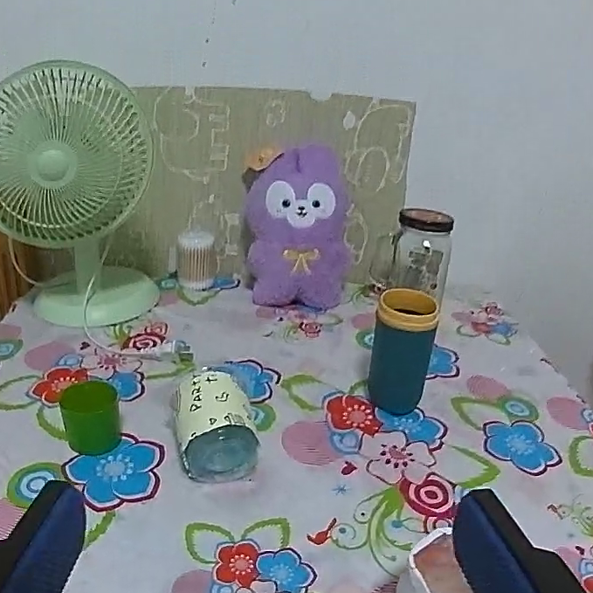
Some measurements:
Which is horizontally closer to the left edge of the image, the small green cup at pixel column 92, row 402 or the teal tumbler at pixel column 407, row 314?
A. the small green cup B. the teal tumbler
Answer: A
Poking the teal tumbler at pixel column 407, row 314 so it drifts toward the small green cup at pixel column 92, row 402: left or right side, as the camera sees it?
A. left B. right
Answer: B
